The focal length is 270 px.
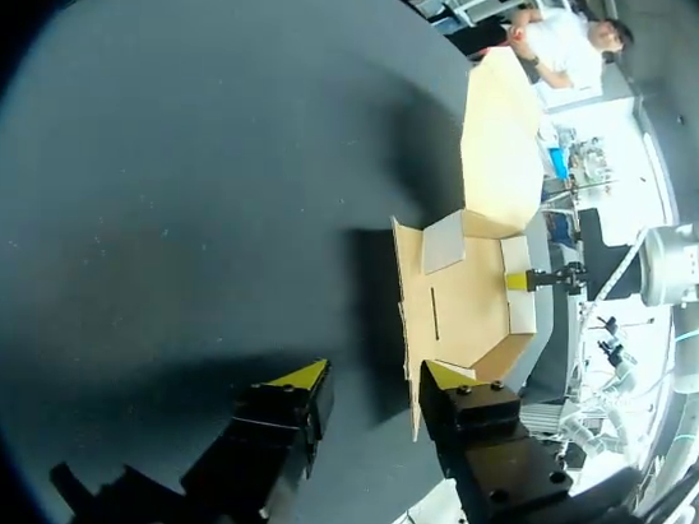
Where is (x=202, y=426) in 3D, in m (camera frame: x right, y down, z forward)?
(-0.073, 0.077, 0.096)

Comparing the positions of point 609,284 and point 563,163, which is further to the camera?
point 563,163

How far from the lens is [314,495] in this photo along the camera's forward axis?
0.396 feet

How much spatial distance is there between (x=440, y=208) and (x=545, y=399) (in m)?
1.274

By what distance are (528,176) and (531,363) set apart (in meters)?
0.364

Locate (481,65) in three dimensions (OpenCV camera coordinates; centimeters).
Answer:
(10.0, -16.1, 15.4)

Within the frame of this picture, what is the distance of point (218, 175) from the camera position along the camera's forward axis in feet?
0.400

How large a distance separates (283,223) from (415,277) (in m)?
0.109

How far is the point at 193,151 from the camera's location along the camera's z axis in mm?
113

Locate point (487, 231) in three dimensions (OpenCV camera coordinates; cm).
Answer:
(15.3, -3.5, 26.9)

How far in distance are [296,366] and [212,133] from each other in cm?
13.4

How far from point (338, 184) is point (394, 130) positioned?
93 mm

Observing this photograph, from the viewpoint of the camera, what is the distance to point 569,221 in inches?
117.69

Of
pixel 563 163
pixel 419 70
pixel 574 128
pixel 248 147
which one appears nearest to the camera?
pixel 248 147

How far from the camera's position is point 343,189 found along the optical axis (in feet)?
0.564

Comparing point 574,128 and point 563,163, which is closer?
point 563,163

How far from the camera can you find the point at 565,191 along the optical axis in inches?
116.38

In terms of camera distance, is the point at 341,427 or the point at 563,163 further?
the point at 563,163

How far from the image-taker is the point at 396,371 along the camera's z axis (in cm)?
17.9

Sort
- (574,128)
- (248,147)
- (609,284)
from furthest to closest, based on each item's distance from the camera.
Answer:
(574,128) > (609,284) > (248,147)

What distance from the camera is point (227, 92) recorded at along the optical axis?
12.6cm

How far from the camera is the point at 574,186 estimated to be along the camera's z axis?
299.3 centimetres

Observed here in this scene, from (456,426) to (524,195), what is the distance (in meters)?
0.297
